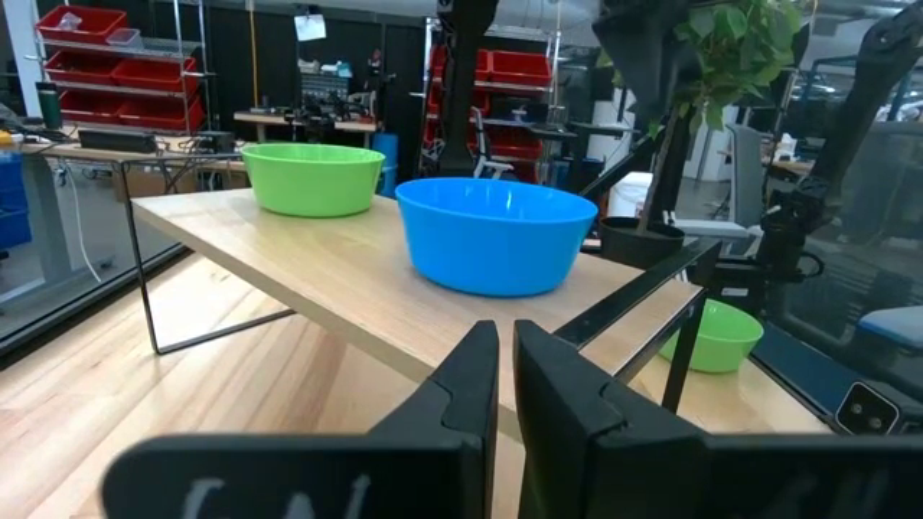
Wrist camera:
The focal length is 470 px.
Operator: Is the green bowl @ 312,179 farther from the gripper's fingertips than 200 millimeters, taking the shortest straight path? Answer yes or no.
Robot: yes
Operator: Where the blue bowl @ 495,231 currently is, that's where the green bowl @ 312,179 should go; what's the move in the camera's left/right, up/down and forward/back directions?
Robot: 133 millimeters to the right, 50 millimeters down, 133 millimeters back
